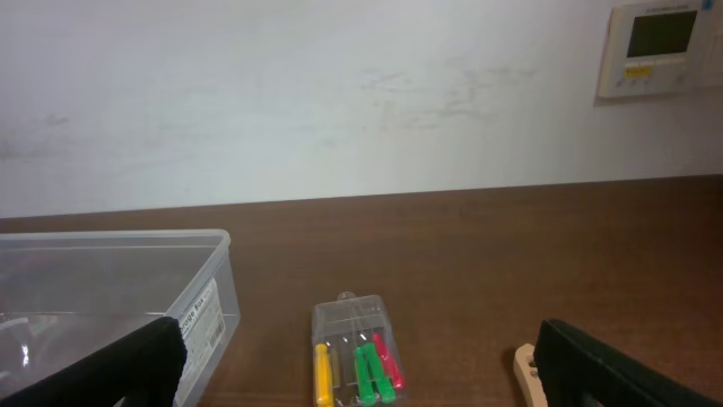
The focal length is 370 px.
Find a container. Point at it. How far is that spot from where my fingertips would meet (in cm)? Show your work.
Where the fingertips would meet: at (357, 336), depth ≈ 9.5 cm
Container: at (357, 362), depth ≈ 30.9 cm
Forward = object depth - fingertip depth = 30.9 - 9.5 = 21.4 cm
Right of the fingertips ≈ 0.0 cm
Down from the fingertips ≈ 10.1 cm
Straight-line distance = √(forward² + right² + down²) = √(21.4² + 0.0² + 10.1²) = 23.7 cm
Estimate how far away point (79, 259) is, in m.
0.354
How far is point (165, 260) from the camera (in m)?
0.324
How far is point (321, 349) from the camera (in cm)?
31.7
